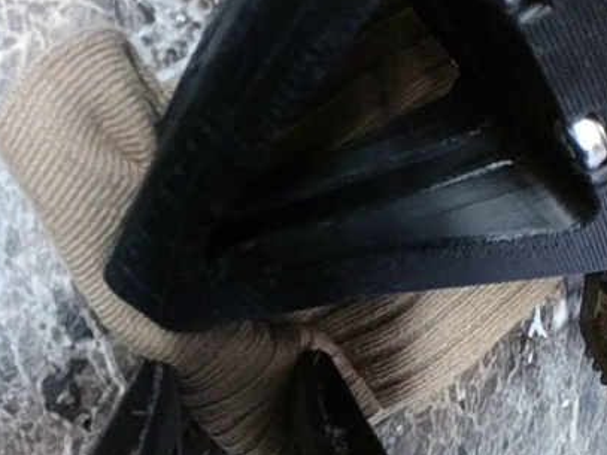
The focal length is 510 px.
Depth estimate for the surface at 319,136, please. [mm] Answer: 84
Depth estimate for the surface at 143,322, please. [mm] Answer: 81
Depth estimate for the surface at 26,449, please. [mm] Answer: 81
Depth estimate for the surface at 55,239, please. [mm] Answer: 76
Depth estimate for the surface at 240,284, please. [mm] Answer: 68
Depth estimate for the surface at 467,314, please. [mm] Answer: 103
